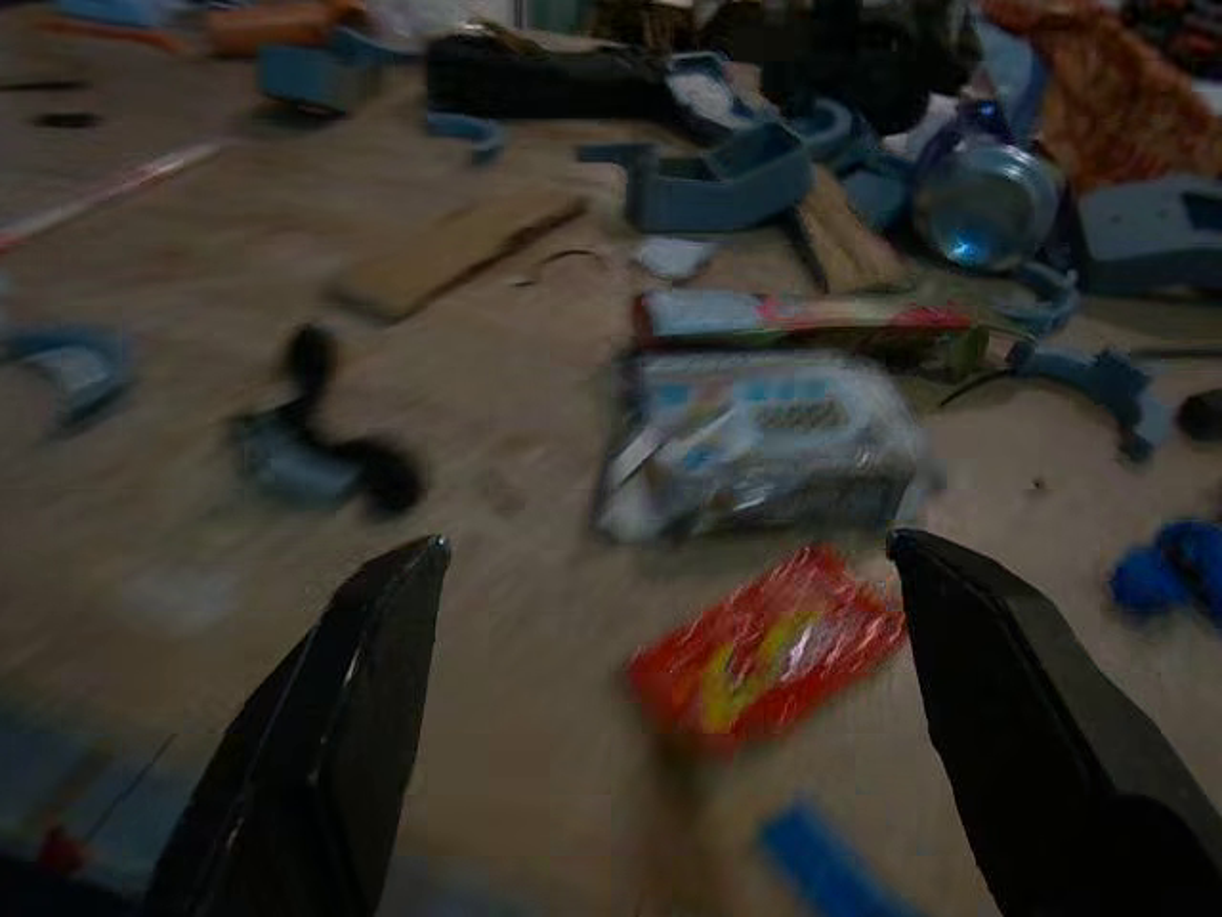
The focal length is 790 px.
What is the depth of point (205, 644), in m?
0.196
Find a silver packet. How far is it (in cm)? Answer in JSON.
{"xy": [762, 438], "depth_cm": 24.6}
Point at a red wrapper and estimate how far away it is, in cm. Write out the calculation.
Location: (766, 640)
Edges: (730, 594), (808, 717)
Span in pixels = √((808 - 730)² + (717 - 594)²) = 146 px
Physical span ≈ 3.8 cm
Distance from the camera = focal length × physical span / span in pixels = 790 × 3.8 / 146 = 20.6 cm
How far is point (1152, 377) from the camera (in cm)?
30.3
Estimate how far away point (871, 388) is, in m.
0.269
